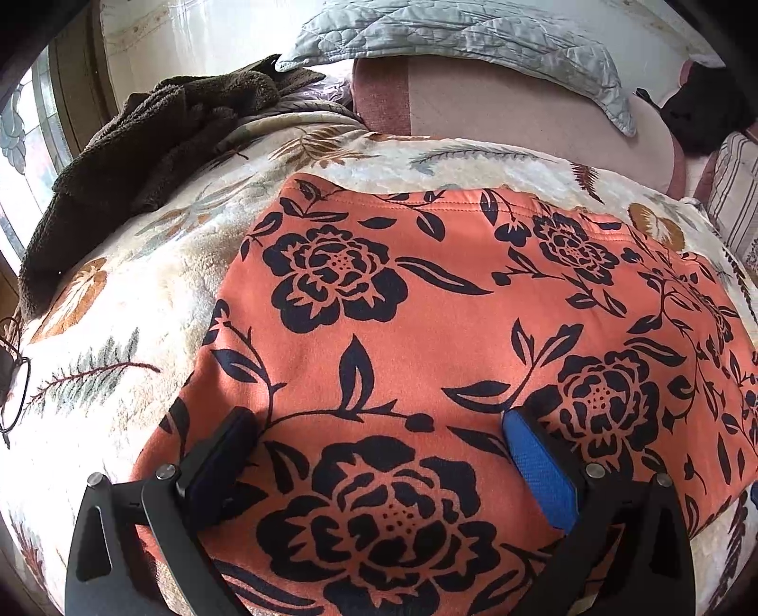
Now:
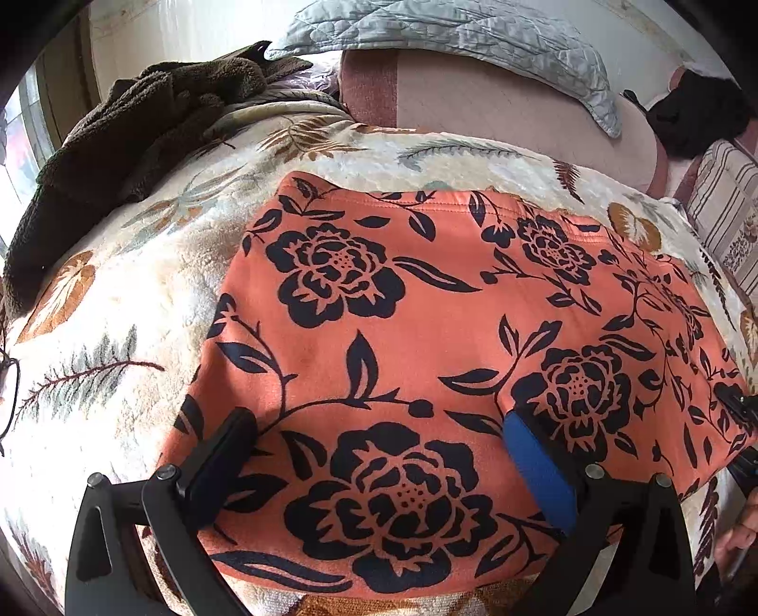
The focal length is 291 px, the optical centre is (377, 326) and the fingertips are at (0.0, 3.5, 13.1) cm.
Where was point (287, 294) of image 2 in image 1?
[281, 298]
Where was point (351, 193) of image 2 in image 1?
[357, 195]
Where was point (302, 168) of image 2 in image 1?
[313, 175]
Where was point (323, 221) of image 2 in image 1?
[325, 223]
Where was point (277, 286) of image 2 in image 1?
[271, 290]
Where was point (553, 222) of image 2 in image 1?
[571, 220]
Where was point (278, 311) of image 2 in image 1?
[271, 316]
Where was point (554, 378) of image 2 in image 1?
[570, 391]
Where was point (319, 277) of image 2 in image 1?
[315, 280]
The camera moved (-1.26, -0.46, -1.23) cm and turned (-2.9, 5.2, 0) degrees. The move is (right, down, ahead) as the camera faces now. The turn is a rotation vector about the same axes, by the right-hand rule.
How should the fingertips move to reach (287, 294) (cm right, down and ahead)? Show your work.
Same point in image 1: (281, 298)
Lens distortion: small
With the camera's turn undone = (281, 298) rotated by (2.9, -5.2, 0) degrees = (250, 282)
Parallax in x = 250 - 287 = -37 px
Pixels from centre = 250 - 377 = -127 px
Depth = (focal length × move right - pixels from centre × move ahead) / parallax = (291 × (-1.26) - (-127) × (-1.23)) / (-37) = (-366.66 - 156.21) / (-37) = -522.87 / (-37) = 14.1 cm
Right of the camera = (x - centre x) × depth / focal length = (287 - 377) × 14.1 / 291 = -4.4 cm
Down from the camera = (y - centre y) × depth / focal length = (294 - 326) × 14.1 / 291 = -1.6 cm
From the fingertips = (right, down, depth) - fingertips = (-4.4, -1.6, 14.1) - (0.0, 3.5, 13.1) = (-4.4, -5.1, 1.0) cm
Between the fingers? no
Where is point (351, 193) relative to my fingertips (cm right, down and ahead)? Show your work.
Same point in image 1: (357, 195)
Lens distortion: small
With the camera's turn undone = (357, 195) rotated by (2.9, -5.2, 0) degrees = (329, 175)
Parallax in x = 329 - 351 = -22 px
Pixels from centre = 329 - 377 = -48 px
Depth = (focal length × move right - pixels from centre × move ahead) / parallax = (291 × (-1.26) - (-48) × (-1.23)) / (-22) = (-366.66 - 59.04) / (-22) = -425.7 / (-22) = 19.3 cm
Right of the camera ≈ -1.9 cm
Down from the camera ≈ -9.5 cm
From the fingertips = (right, down, depth) - fingertips = (-1.9, -9.5, 19.3) - (0.0, 3.5, 13.1) = (-1.9, -13.0, 6.2) cm
Between the fingers? no
